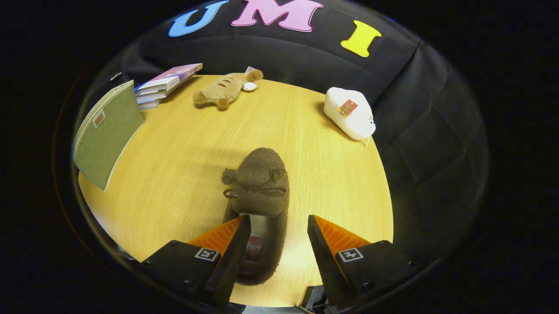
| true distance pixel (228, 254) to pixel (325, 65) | 0.710 metres. |
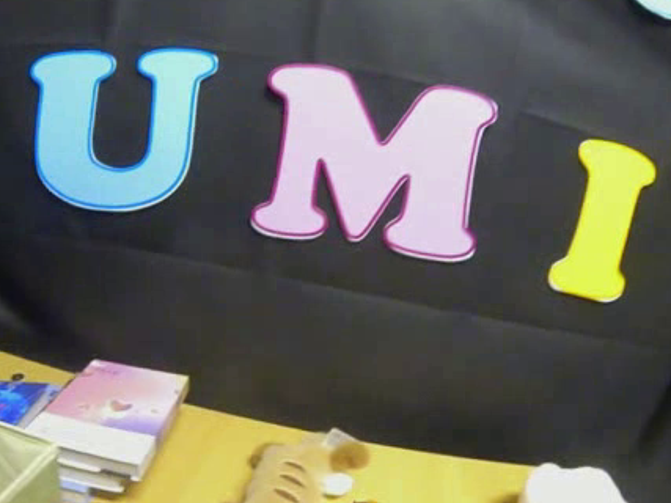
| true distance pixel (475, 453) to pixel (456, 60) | 0.745 metres. |
